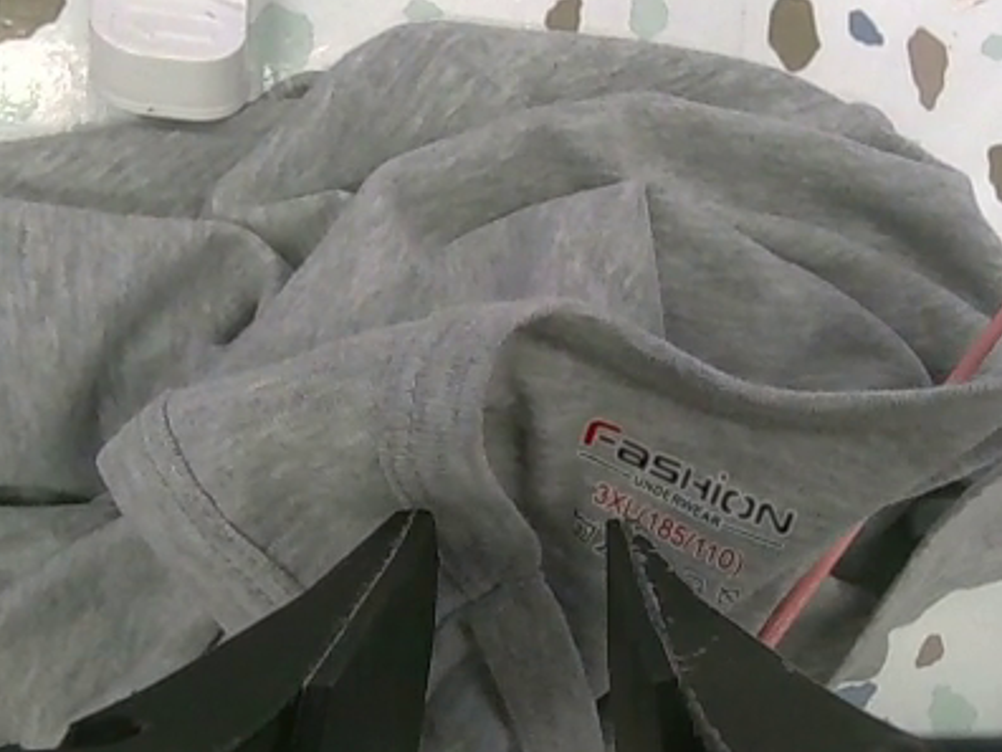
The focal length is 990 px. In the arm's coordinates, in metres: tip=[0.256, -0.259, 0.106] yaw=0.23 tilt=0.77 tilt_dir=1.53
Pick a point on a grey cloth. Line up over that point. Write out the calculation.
Grey cloth: at (87, 388)
Spot straight below the gripper: (515, 541)
Offset right in the image ≈ -0.071 m
Offset up in the image ≈ 0.018 m
Image right, in the arm's axes = (cos(yaw), sin(yaw)) = (cos(0.23), sin(0.23)) = (0.974, 0.228)
Image up, in the arm's axes = (-sin(yaw), cos(yaw)) = (-0.228, 0.974)
Move = offset right · image right + offset up · image up = -0.071 · (0.974, 0.228) + 0.018 · (-0.228, 0.974) = (-0.073, 0.001) m
Target = tip + move = (0.256, -0.259) + (-0.073, 0.001) = (0.183, -0.258) m
Length of the move = √((-0.073)² + 0.001²) = 0.073 m
Lined up before the move (within 0.02 m)? 0.073 ≥ 0.02, so no
